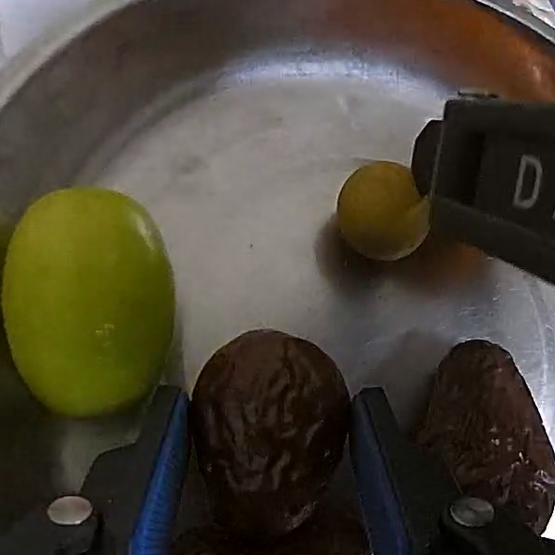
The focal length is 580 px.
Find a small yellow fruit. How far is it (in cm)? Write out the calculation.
Pixel: (381, 212)
Edge pixels: (382, 160), (382, 262)
Size in the image = 262 - 160 = 102 px
Actual size ≈ 2.6 cm
Depth = focal length × actual size / size in the image = 580 × 2.6 / 102 = 14.8 cm
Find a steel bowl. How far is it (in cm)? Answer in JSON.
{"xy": [235, 32], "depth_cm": 16.7}
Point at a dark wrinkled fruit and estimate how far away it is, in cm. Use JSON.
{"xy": [268, 444], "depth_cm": 10.6}
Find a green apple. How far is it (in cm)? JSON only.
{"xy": [90, 299], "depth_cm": 11.1}
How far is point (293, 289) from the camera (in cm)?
15.6
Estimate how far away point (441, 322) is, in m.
0.159
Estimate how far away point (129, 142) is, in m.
0.159
